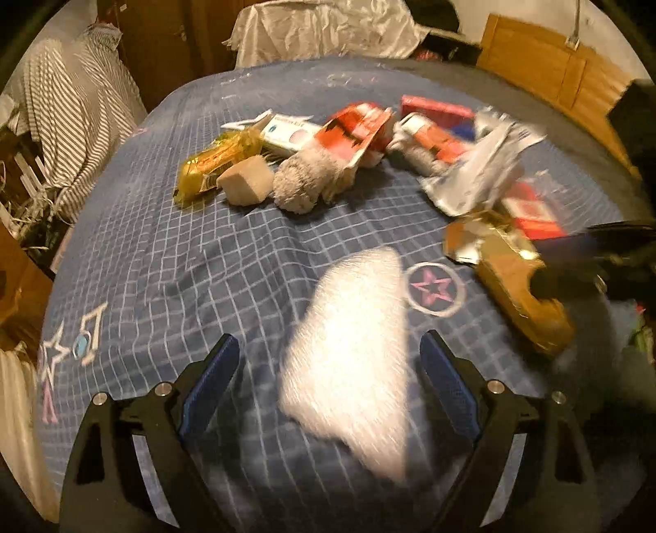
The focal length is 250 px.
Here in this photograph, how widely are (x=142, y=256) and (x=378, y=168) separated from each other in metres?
0.23

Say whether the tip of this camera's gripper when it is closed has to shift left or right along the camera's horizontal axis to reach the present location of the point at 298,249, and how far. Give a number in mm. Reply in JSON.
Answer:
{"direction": "left", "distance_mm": 21}

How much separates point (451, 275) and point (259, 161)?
16.6 centimetres

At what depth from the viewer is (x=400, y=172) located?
0.22m

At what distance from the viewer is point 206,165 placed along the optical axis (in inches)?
7.57

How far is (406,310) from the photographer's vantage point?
13.9cm

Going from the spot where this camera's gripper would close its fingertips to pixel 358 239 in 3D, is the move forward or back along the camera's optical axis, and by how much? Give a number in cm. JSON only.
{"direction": "forward", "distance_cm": 4.1}

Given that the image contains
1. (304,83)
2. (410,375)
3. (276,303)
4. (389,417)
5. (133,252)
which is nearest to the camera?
(389,417)

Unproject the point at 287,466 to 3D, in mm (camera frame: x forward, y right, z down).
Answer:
(86, -19, 86)

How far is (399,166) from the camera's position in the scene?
229 mm

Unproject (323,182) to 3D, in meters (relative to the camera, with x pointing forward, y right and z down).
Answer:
(0.172, -0.005, -0.065)

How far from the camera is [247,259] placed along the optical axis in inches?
6.34

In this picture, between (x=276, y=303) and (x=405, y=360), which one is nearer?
(x=405, y=360)

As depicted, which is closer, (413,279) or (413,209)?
(413,279)

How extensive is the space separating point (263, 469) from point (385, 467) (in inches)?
2.14

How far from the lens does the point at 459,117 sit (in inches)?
12.03

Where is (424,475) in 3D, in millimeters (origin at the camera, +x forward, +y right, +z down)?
(81, 42, 92)

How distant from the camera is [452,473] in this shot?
7.9cm

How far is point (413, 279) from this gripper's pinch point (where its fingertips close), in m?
0.06

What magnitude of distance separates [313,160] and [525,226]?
0.550 feet

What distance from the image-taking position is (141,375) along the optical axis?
0.353 ft

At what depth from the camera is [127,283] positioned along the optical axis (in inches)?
5.94

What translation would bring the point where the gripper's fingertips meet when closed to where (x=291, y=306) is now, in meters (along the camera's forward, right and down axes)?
(0.006, -0.021, -0.017)

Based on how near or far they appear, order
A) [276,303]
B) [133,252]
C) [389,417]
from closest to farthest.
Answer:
[389,417]
[276,303]
[133,252]

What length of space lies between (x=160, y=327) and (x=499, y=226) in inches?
9.50

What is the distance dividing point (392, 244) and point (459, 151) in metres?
0.12
